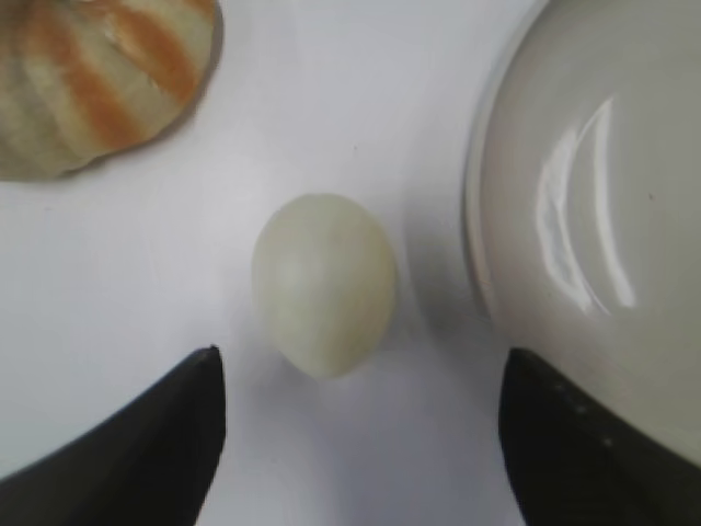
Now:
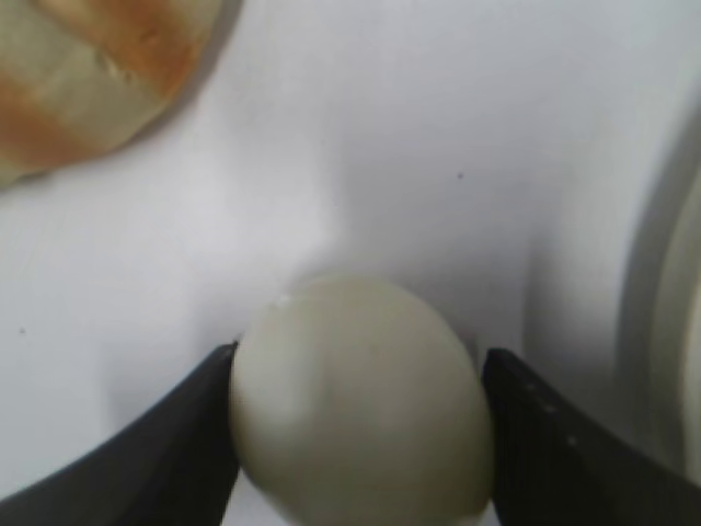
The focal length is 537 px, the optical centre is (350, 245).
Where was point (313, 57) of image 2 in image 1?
[254, 80]
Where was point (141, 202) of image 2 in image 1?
[143, 184]
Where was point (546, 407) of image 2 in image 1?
on the gripper
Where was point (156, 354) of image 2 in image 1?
[156, 296]
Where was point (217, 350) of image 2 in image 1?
on the gripper
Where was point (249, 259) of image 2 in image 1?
[220, 220]
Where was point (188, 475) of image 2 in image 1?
on the gripper
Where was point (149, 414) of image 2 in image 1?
on the gripper
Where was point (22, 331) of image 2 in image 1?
[59, 285]
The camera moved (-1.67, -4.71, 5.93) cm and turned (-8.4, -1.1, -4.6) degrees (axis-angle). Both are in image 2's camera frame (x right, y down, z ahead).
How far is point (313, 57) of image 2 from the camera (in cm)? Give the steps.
Same point in image 1: (254, 80)
Lens distortion: small
With the camera's turn undone = (254, 80) rotated by (8.4, 1.1, 4.6) degrees = (277, -18)
Parallax in y = -18 - 57 = -75 px
Pixels from centre = -18 - 245 = -263 px
Depth = (focal length * move down - pixels from centre * move ahead) / parallax = (537 * (-4.71) - (-263) * 5.93) / (-75) = (-2529.27 - (-1559.59)) / (-75) = -969.68 / (-75) = 12.9 cm
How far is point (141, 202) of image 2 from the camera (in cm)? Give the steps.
Same point in image 1: (143, 184)
Lens distortion: small
With the camera's turn undone = (143, 184) rotated by (8.4, 1.1, 4.6) degrees = (158, 87)
Parallax in y = 87 - 202 = -115 px
Pixels from centre = 87 - 245 = -158 px
Depth = (focal length * move down - pixels from centre * move ahead) / parallax = (537 * (-4.71) - (-158) * 5.93) / (-115) = (-2529.27 - (-936.94)) / (-115) = -1592.33 / (-115) = 13.8 cm
